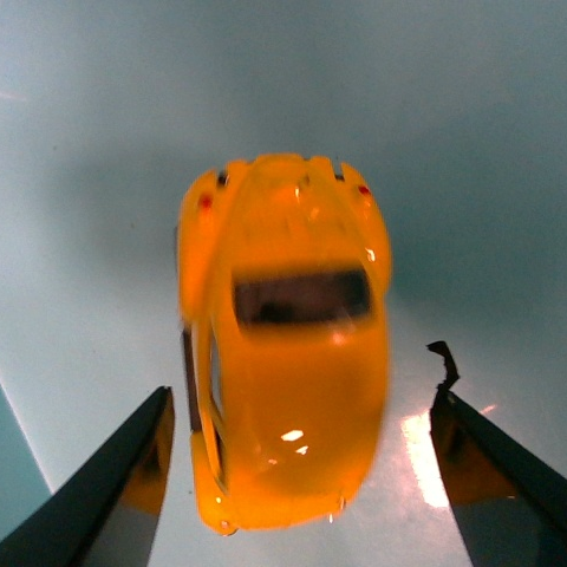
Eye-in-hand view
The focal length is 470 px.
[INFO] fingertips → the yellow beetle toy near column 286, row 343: 0.023 m.
